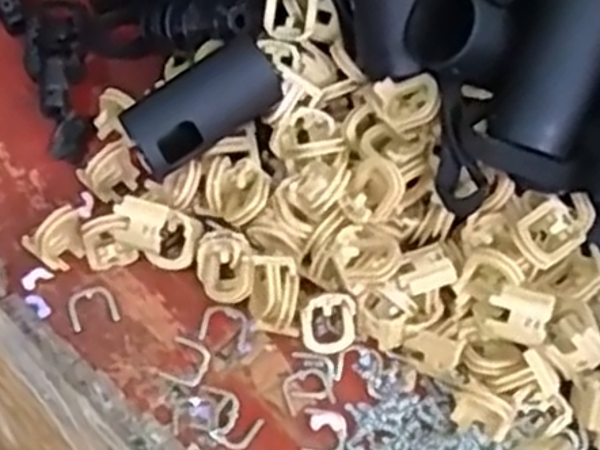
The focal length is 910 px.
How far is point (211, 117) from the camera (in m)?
0.35
